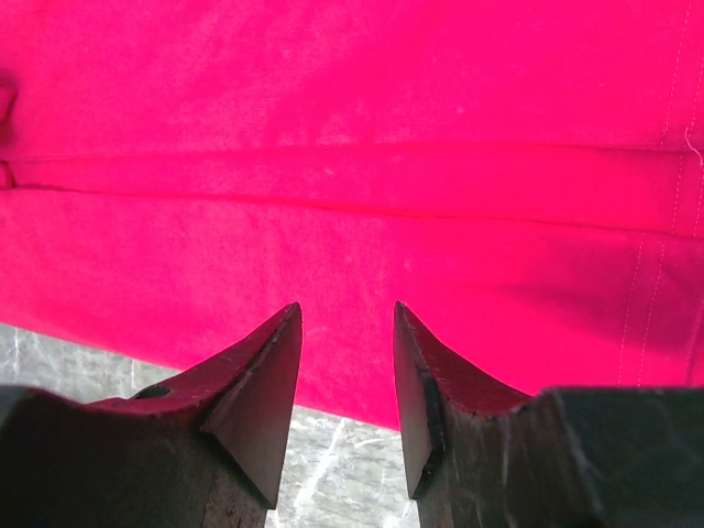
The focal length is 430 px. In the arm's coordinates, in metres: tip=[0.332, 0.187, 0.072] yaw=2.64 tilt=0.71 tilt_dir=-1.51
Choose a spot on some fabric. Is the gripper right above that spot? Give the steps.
Fabric: pixel (485, 164)
Spot straight below the gripper: (402, 269)
Error right in the image ≈ 0.034 m
Error up in the image ≈ 0.048 m
Image right, in the arm's axes = (cos(yaw), sin(yaw)) = (cos(2.64), sin(2.64)) = (-0.877, 0.481)
Image up, in the arm's axes = (-sin(yaw), cos(yaw)) = (-0.481, -0.877)
Move = error right × image right + error up × image up = 0.034 × (-0.877, 0.481) + 0.048 × (-0.481, -0.877) = (-0.053, -0.026) m
Target = tip + move = (0.332, 0.187) + (-0.053, -0.026) = (0.279, 0.161) m
Distance to move = √((-0.053)² + (-0.026)²) = 0.059 m
Lined up (within 0.02 m)? 0.059 ≥ 0.02, so no
